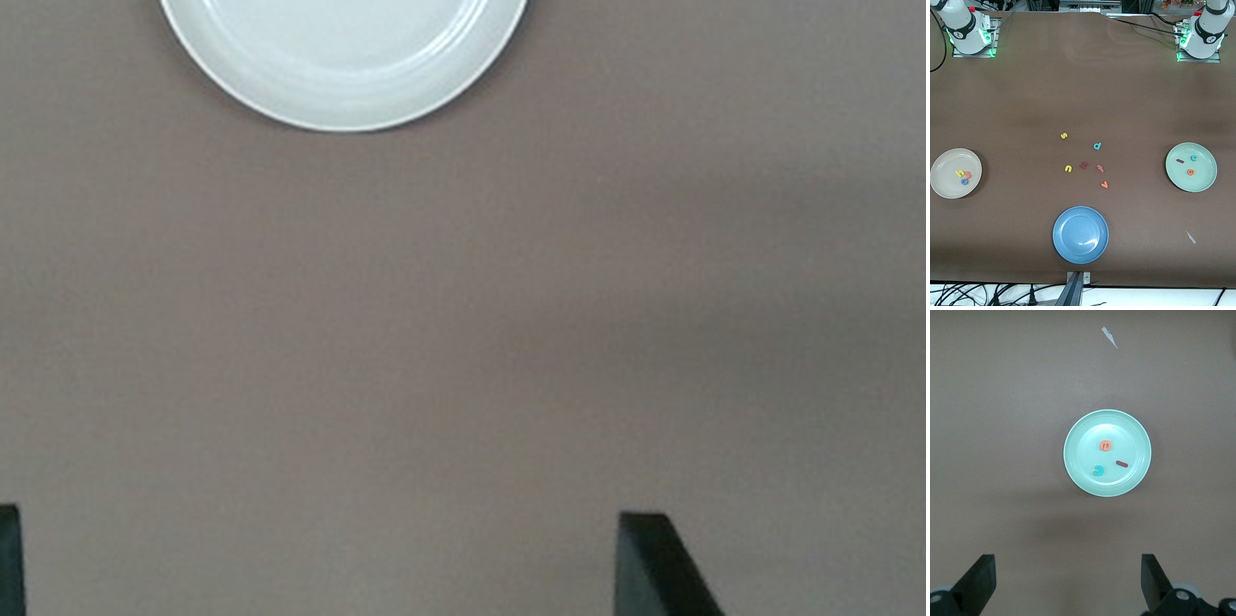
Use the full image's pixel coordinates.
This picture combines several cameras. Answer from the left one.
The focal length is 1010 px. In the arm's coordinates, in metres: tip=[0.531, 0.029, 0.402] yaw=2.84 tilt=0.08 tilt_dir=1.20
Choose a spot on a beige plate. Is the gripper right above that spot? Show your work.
Beige plate: at (415, 45)
Going straight down, the gripper lands at: (372, 130)
Offset right in the picture: about 0.024 m
Offset up in the picture: about 0.047 m
Picture right, in the arm's axes = (cos(yaw), sin(yaw)) = (cos(2.84), sin(2.84)) = (-0.955, 0.297)
Picture up, in the arm's axes = (-sin(yaw), cos(yaw)) = (-0.297, -0.955)
Move = offset right * picture right + offset up * picture up = 0.024 * (-0.955, 0.297) + 0.047 * (-0.297, -0.955) = (-0.037, -0.038) m
New position = tip + move = (0.531, 0.029) + (-0.037, -0.038) = (0.494, -0.009) m
Length of the move = sqrt((-0.037)^2 + (-0.038)^2) = 0.053 m
Lined up (within 0.02 m)? 0.053 >= 0.02, so no
